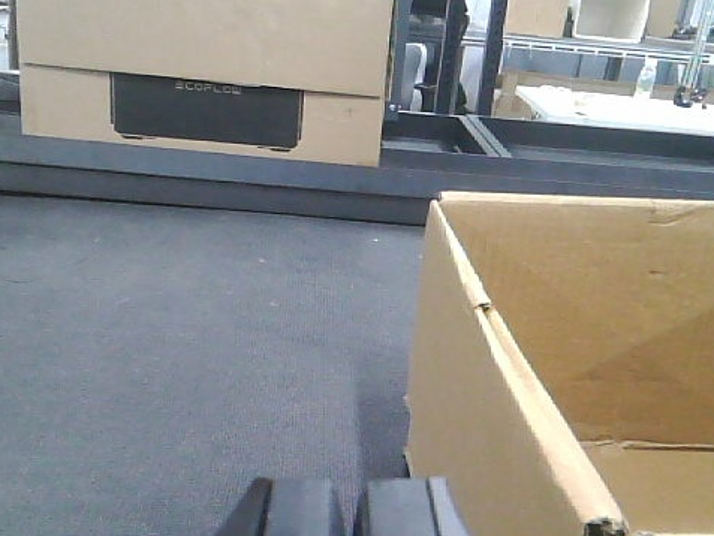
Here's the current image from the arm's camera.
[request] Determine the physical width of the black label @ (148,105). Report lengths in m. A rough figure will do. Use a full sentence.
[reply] The black label @ (148,105) has a width of 0.07 metres.
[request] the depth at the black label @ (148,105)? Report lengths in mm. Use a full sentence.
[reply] The black label @ (148,105) has a depth from the camera of 973 millimetres.
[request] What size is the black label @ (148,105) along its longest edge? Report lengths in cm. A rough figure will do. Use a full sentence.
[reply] The physical length of the black label @ (148,105) comes to roughly 25 centimetres.
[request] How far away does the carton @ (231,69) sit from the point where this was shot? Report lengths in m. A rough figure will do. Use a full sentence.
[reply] From where the picture was taken, the carton @ (231,69) is about 0.96 metres away.
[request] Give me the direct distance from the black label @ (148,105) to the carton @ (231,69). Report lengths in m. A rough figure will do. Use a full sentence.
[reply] Measured in 3D, the distance from the black label @ (148,105) to the carton @ (231,69) is 0.12 metres.
